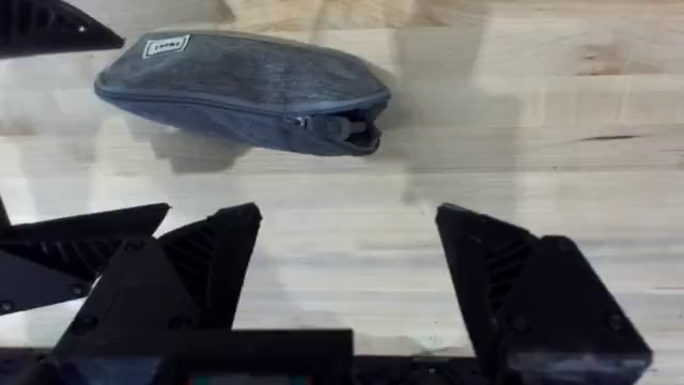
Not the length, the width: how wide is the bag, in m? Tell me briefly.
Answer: About 0.088 m.
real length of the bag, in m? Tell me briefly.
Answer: Roughly 0.213 m at its longest.
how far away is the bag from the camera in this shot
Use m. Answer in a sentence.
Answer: I'd say 0.294 m.
